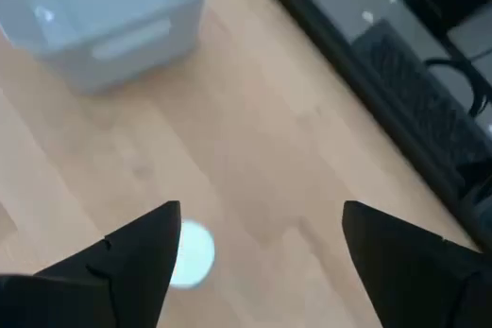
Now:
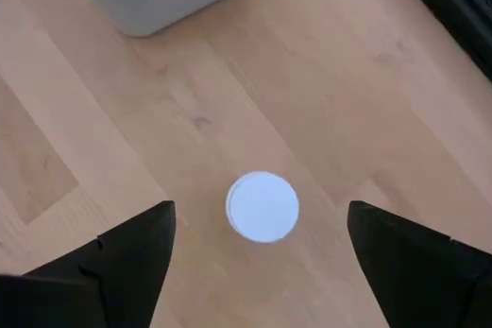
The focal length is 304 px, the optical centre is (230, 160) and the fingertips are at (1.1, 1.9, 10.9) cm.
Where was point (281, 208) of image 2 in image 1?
[195, 256]
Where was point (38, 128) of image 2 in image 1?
out of view
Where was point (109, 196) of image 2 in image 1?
[45, 240]
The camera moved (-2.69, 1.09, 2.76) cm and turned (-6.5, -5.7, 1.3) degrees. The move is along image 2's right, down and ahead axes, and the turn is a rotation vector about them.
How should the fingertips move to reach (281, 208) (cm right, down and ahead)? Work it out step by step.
Match in image 1: (195, 256)
Lens distortion: small
With the camera's turn undone = (195, 256) rotated by (6.5, 5.7, -1.3) degrees = (228, 219)
Shift in x = 228 - 281 = -53 px
Pixels from centre = 228 - 230 = -2 px
Depth = (focal length * move right - pixels from centre * move ahead) / shift = (304 * (-2.69) - (-2) * 2.76) / (-53) = (-817.76 - (-5.52)) / (-53) = -812.24 / (-53) = 15.3 cm
Right of the camera = (x - centre x) * depth / focal length = (281 - 230) * 15.3 / 304 = 2.6 cm
Down from the camera = (y - centre y) * depth / focal length = (208 - 160) * 15.3 / 304 = 2.4 cm
Offset = (right, down, depth) - fingertips = (2.6, 2.4, 15.3) - (1.1, 1.9, 10.9) = (1.5, 0.5, 4.4) cm
Between the fingers? no
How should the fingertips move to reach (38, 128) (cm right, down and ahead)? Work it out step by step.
Match in image 1: out of view, so can't triangulate
Estimated depth ≈ 22.5 cm
Right of the camera ≈ -14.4 cm
Down from the camera ≈ -2.4 cm
Offset = (right, down, depth) - fingertips = (-14.4, -2.4, 22.5) - (1.1, 1.9, 10.9) = (-15.5, -4.3, 11.6) cm
Between the fingers? no
